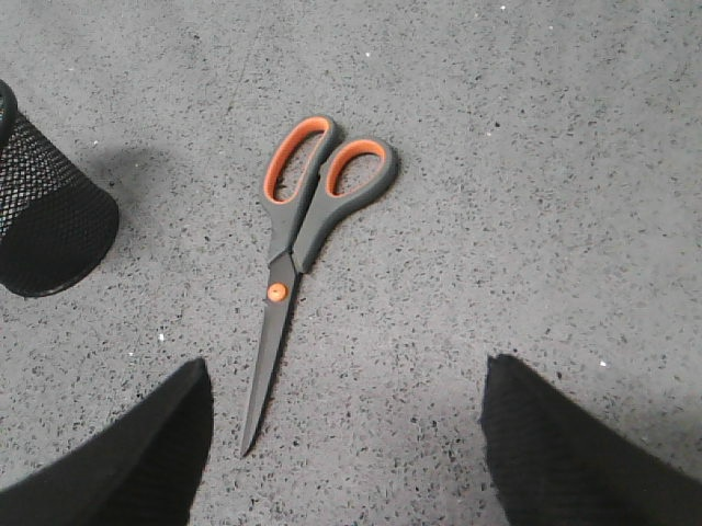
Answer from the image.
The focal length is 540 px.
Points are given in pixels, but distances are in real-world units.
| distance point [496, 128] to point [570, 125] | 40 mm |
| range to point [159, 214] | 338 mm |
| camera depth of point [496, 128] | 315 mm |
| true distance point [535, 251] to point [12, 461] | 285 mm |
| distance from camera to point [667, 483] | 69 mm |
